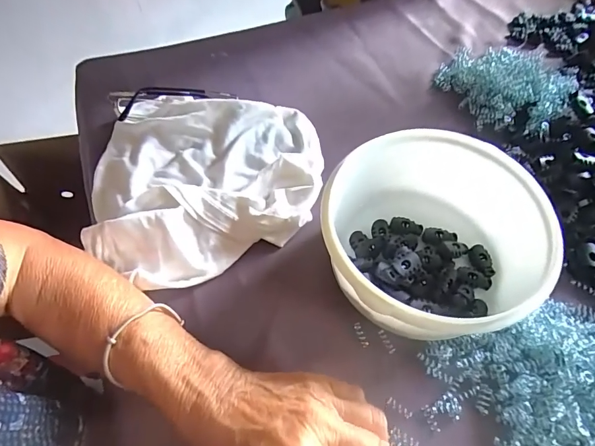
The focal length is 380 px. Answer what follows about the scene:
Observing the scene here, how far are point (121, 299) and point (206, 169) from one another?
138 millimetres

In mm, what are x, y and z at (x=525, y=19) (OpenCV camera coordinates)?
(292, -261, 491)

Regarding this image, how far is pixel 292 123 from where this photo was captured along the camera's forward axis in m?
0.389

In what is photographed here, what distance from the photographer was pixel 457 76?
17.30 inches

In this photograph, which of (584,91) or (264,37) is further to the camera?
(264,37)

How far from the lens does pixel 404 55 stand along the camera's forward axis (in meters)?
0.464

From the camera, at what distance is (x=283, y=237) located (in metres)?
0.342

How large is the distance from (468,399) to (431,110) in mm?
303

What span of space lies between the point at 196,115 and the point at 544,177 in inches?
13.16

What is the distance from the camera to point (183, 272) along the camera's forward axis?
32.3cm

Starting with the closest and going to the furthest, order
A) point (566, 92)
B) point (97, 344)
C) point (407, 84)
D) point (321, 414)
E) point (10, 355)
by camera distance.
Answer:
1. point (321, 414)
2. point (97, 344)
3. point (10, 355)
4. point (566, 92)
5. point (407, 84)

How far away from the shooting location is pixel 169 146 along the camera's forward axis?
375 millimetres

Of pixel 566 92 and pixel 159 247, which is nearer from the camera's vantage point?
pixel 159 247

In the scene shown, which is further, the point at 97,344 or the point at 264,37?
the point at 264,37

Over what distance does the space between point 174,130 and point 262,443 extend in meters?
0.287

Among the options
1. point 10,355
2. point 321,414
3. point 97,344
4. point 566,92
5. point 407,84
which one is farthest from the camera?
point 407,84

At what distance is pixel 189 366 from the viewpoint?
0.250 meters

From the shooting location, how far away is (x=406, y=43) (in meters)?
0.473

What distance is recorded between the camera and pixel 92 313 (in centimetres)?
26.6

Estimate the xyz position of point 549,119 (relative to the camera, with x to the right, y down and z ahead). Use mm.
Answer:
(252, -103, 383)

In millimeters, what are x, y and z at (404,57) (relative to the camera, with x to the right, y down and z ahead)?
(129, -201, 463)

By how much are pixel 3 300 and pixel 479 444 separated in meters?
0.344
